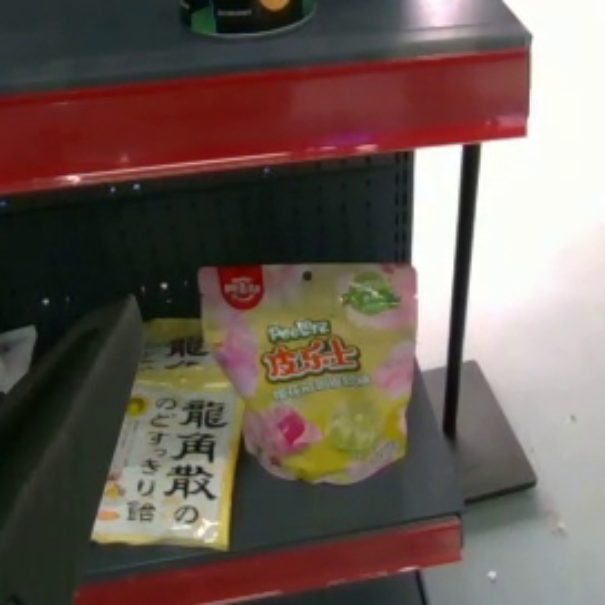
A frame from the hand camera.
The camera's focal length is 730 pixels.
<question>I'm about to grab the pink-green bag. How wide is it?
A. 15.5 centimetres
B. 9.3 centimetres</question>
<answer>A</answer>
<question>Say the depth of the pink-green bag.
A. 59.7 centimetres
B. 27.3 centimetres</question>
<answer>A</answer>
